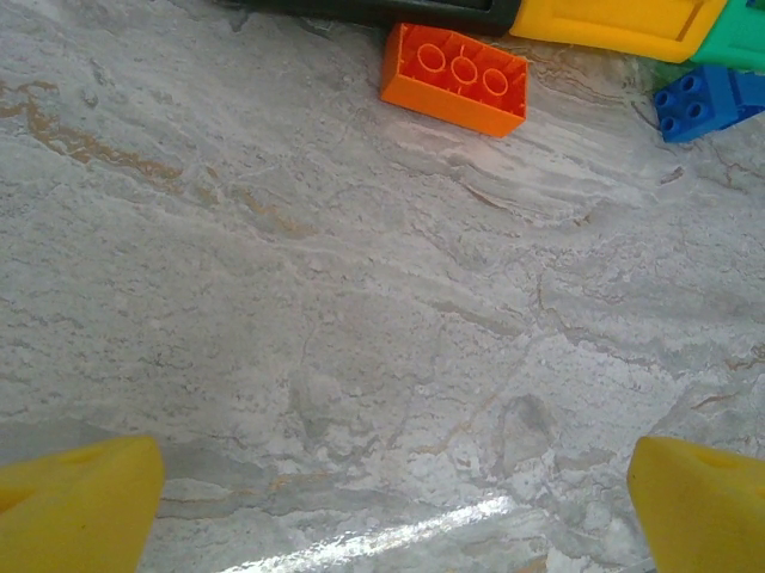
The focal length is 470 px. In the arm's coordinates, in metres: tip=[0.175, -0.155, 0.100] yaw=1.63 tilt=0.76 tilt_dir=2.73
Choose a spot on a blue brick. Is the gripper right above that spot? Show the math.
Blue brick: at (705, 102)
Where the gripper would land: (300, 429)
Gap right in the picture ≈ 0.205 m
Gap up in the picture ≈ 0.165 m
Picture right, in the arm's axes = (cos(yaw), sin(yaw)) = (cos(1.63), sin(1.63)) = (-0.059, 0.998)
Picture up, in the arm's axes = (-sin(yaw), cos(yaw)) = (-0.998, -0.059)
Move = gap right × picture right + gap up × picture up = 0.205 × (-0.059, 0.998) + 0.165 × (-0.998, -0.059) = (-0.177, 0.195) m
Target = tip + move = (0.175, -0.155) + (-0.177, 0.195) = (-0.002, 0.040) m
Length of the move = √((-0.177)² + 0.195²) = 0.263 m
Lined up (within 0.02 m)? 0.263 ≥ 0.02, so no
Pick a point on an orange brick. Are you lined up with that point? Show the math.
Orange brick: at (454, 79)
Where the gripper would land: (300, 429)
Gap right in the picture ≈ 0.055 m
Gap up in the picture ≈ 0.144 m
Picture right, in the arm's axes = (cos(yaw), sin(yaw)) = (cos(1.63), sin(1.63)) = (-0.059, 0.998)
Picture up, in the arm's axes = (-sin(yaw), cos(yaw)) = (-0.998, -0.059)
Move = gap right × picture right + gap up × picture up = 0.055 × (-0.059, 0.998) + 0.144 × (-0.998, -0.059) = (-0.147, 0.046) m
Target = tip + move = (0.175, -0.155) + (-0.147, 0.046) = (0.028, -0.109) m
Length of the move = √((-0.147)² + 0.046²) = 0.154 m
Lined up (within 0.02 m)? 0.154 ≥ 0.02, so no
